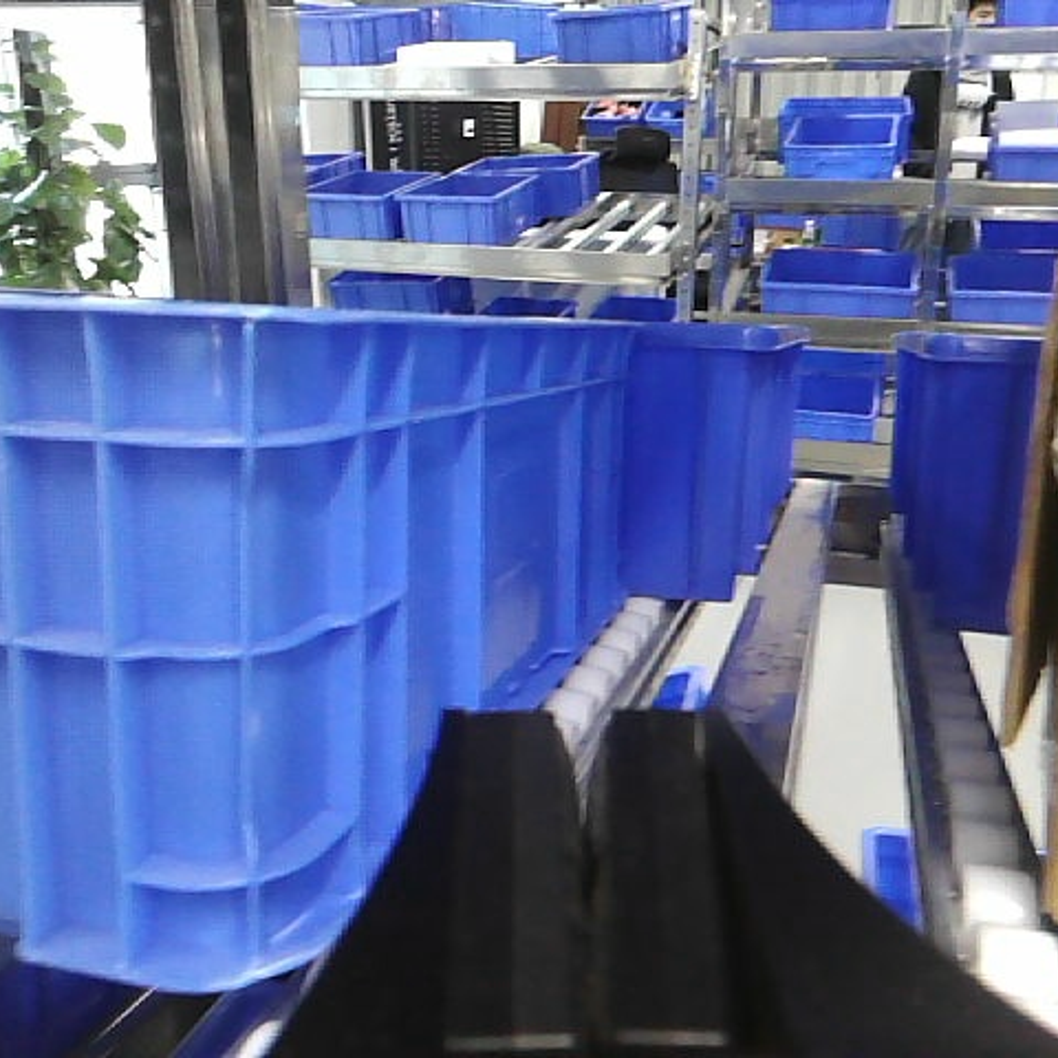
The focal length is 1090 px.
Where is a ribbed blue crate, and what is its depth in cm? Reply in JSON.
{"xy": [461, 208], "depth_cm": 272.8}
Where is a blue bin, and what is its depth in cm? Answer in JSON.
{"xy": [966, 386], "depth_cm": 60.9}
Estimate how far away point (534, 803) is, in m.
0.096
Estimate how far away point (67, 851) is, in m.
0.275
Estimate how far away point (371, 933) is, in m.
0.079
